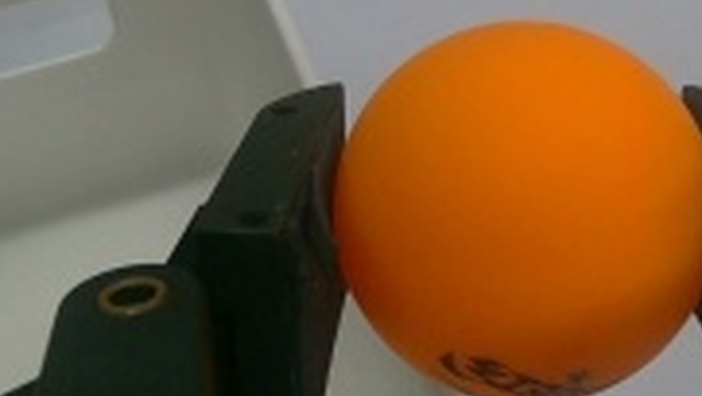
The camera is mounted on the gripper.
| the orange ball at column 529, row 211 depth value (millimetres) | 72 |
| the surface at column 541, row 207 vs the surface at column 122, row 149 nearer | surface at column 541, row 207 |
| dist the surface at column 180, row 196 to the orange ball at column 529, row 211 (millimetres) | 188 |
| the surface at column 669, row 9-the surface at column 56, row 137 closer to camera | surface at column 56, row 137 |
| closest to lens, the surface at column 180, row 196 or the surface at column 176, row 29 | surface at column 176, row 29 |
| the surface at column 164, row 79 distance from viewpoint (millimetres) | 217 |
